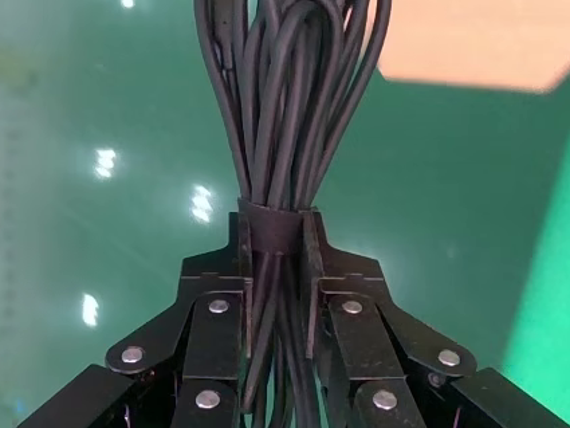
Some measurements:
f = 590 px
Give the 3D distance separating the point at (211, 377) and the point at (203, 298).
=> Approximately 2.9 centimeters
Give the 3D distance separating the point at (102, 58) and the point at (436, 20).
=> Approximately 59.0 centimeters
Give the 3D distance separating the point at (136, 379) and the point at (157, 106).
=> Approximately 73.4 centimeters
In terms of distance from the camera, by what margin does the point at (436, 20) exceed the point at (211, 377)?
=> Approximately 39.4 centimeters
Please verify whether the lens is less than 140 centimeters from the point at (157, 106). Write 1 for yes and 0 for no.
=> 1
